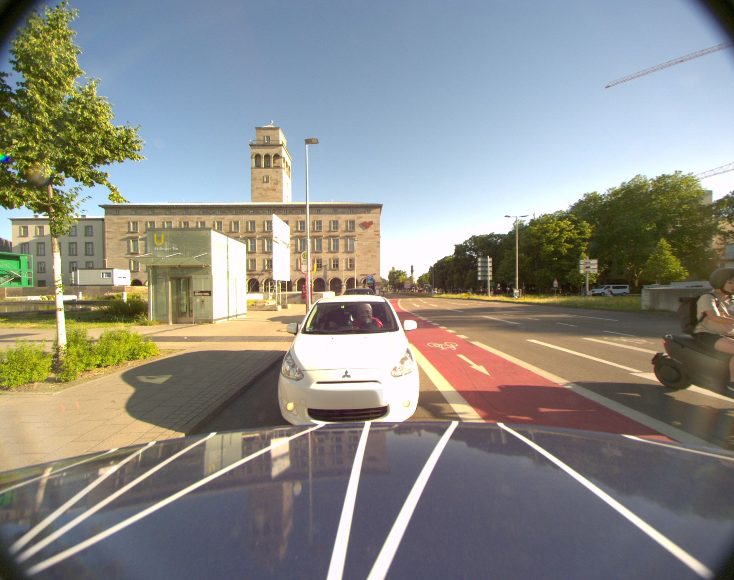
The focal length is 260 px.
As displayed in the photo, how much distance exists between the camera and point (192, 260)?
11238 mm

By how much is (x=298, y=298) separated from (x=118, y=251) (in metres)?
54.0

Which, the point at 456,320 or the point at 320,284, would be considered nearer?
the point at 456,320

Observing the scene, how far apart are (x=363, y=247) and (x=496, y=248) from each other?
134 ft

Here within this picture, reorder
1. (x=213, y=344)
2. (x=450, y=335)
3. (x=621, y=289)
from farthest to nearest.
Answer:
(x=621, y=289) → (x=450, y=335) → (x=213, y=344)

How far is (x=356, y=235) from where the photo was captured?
55743mm

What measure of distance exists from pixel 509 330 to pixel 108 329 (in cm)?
1589

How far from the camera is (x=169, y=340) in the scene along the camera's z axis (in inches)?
322

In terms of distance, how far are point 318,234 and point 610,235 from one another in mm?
59071

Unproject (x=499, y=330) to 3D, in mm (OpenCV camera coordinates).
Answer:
(4956, 1415, 9776)

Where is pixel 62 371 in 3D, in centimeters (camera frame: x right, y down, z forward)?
(-596, 152, 501)

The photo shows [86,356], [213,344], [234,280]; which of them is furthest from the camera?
[234,280]

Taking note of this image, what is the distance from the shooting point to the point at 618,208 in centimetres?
5590

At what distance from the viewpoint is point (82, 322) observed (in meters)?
11.8

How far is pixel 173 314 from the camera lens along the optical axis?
1160 centimetres

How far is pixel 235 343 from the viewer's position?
7.74 meters

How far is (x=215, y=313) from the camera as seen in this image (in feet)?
38.0

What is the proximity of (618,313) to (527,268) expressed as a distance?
44245mm

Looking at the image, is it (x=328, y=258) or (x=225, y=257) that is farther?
(x=328, y=258)

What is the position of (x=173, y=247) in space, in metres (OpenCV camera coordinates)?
(-8.53, -1.99, 11.26)

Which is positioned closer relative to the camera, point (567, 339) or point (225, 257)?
point (567, 339)

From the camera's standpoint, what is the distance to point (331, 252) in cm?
5588

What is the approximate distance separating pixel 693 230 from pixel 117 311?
284 feet
